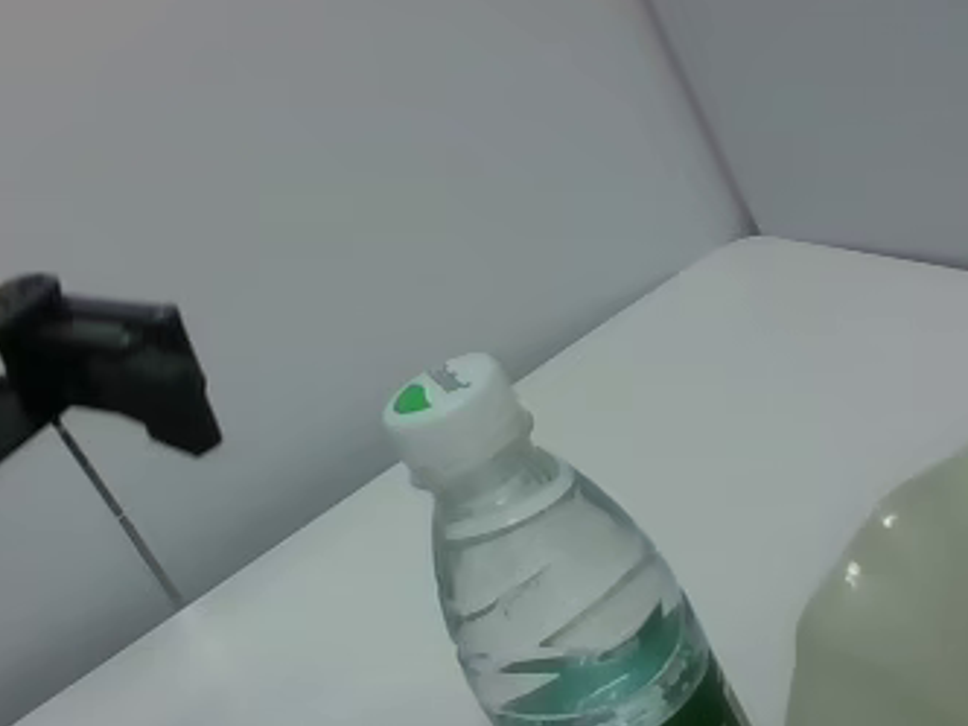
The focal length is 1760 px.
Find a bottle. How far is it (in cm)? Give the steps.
Location: (625, 692)
Endpoints: (495, 725), (691, 611)
Span in the image = √((691 - 495)² + (725 - 611)²) = 227 px
Physical span ≈ 5.7 cm
Depth = focal length × physical span / span in the image = 1760 × 5.7 / 227 = 44.2 cm
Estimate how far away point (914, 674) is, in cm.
49.4
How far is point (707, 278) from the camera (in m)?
0.90
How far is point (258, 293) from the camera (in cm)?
85.9
